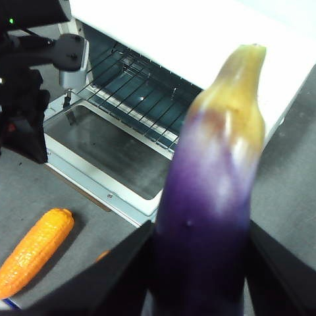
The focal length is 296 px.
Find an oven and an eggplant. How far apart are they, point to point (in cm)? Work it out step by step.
Oven: at (197, 39), depth ≈ 42.0 cm
Eggplant: at (208, 197), depth ≈ 8.5 cm
Offset across the image ≈ 17.8 cm
Depth offset = 42.0 − 8.5 = 33.5 cm
Straight-line distance = √(offset across the image² + depth offset²) = √(17.8² + 33.5²) = 37.9 cm
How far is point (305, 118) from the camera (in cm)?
65.8
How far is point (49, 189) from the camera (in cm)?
48.3
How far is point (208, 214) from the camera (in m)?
0.085
